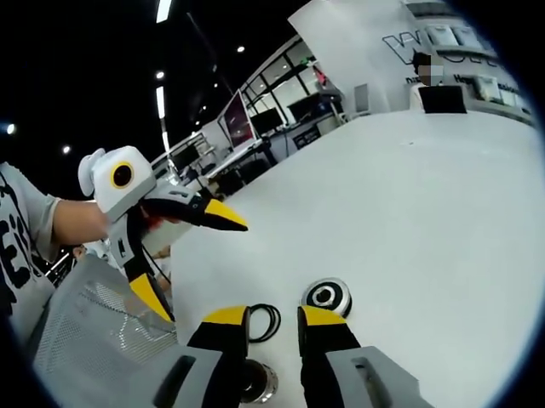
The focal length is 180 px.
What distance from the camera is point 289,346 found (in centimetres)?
12.6

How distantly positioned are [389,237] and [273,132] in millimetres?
2540

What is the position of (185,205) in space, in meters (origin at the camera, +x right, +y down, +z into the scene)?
(-0.095, -0.013, 0.177)

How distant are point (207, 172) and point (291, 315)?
827 mm

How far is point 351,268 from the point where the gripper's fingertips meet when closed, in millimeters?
85

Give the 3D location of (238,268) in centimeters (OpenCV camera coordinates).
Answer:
(-5.3, 7.5, 25.5)

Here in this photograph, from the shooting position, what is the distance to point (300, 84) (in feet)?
9.036

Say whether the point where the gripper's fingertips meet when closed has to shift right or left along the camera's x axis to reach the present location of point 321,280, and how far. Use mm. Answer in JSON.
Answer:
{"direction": "right", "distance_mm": 38}

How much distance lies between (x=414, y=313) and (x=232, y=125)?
3.051 ft

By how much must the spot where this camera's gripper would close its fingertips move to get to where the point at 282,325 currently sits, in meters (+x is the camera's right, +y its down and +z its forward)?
(0.004, 0.040, 0.023)

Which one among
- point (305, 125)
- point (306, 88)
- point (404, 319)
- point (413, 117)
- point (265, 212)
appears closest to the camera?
point (404, 319)

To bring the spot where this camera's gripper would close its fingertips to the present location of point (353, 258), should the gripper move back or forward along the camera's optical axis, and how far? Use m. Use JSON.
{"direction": "forward", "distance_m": 0.048}

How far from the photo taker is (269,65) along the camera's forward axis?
8.996ft

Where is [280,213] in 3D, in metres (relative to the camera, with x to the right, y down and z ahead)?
(0.013, -0.006, 0.335)

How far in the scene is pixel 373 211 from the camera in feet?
0.708

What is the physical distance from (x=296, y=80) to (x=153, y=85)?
8.423 feet

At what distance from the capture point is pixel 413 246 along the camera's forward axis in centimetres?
14.1

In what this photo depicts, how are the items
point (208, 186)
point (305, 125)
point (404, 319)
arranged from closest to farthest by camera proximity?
point (404, 319), point (305, 125), point (208, 186)

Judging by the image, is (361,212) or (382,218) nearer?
(382,218)

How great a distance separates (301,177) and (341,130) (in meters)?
0.494

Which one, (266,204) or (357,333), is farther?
(266,204)

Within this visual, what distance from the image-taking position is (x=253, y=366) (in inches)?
4.05

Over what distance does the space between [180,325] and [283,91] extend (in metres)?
4.015

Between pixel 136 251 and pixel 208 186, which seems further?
pixel 208 186

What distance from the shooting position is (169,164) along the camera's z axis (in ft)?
12.943

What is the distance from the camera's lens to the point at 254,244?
0.951ft

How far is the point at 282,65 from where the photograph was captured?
2.642m
